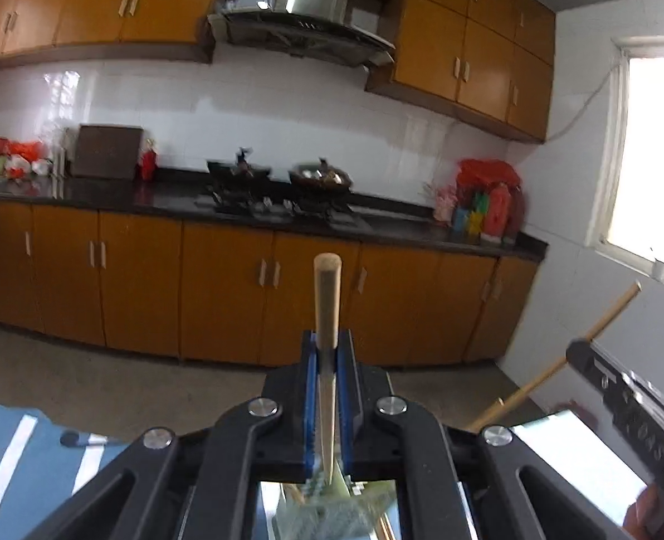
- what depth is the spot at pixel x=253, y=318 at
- About 146 cm
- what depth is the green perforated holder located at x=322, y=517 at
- About 29 cm
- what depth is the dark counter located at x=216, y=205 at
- About 137 cm
